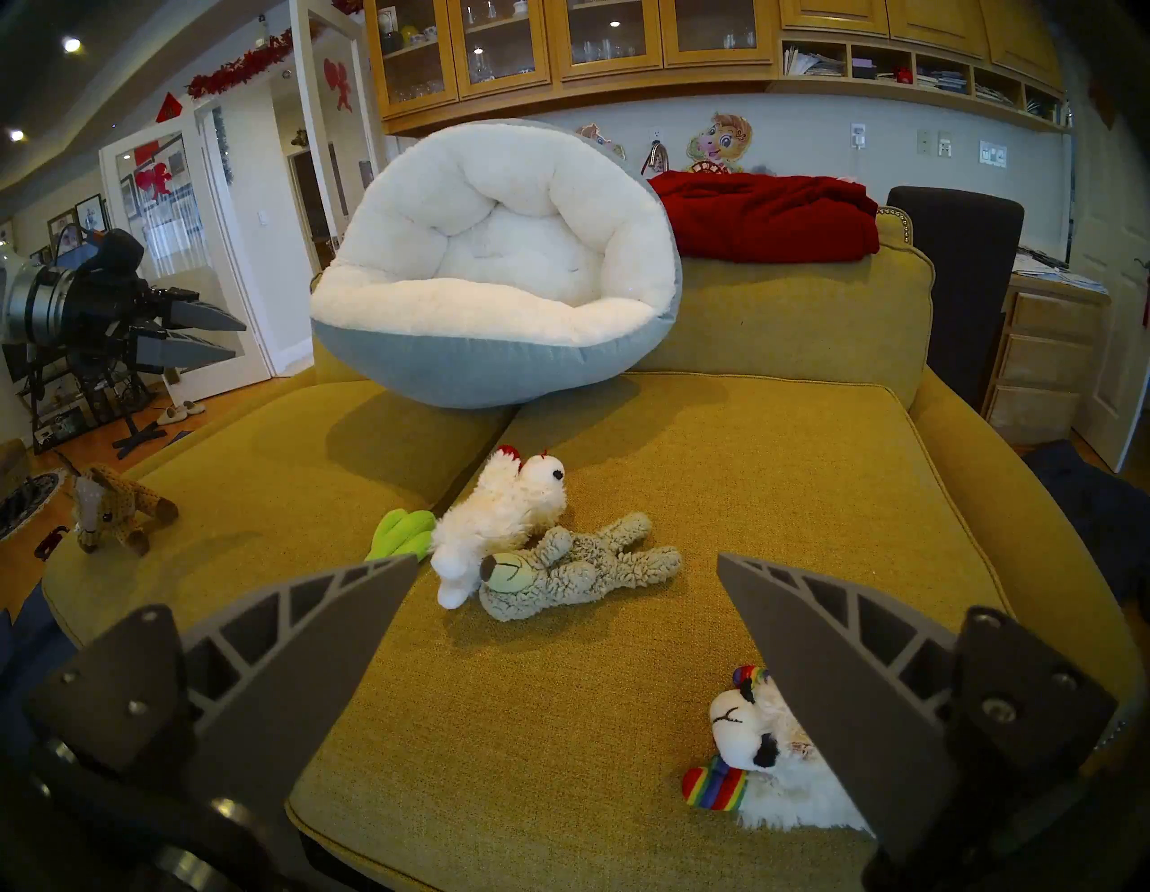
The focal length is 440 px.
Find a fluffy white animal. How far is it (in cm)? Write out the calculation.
Position in the image: (517, 500)
Opposite edges: (438, 595), (550, 456)
Size in pixels = √((550 - 438)² + (595 - 456)²) = 179 px
Real size ≈ 15.7 cm
Depth = focal length · real size / size in pixels = 440 · 15.7 / 179 = 38.6 cm
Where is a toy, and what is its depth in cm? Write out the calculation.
Position in the image: (572, 568)
Opposite edges: (569, 531), (586, 602)
Size in pixels = √((586 - 569)² + (602 - 531)²) = 73 px
Real size ≈ 5.3 cm
Depth = focal length · real size / size in pixels = 440 · 5.3 / 73 = 31.9 cm
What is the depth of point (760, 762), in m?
0.182
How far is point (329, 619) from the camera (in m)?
0.074
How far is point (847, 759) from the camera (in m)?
0.061
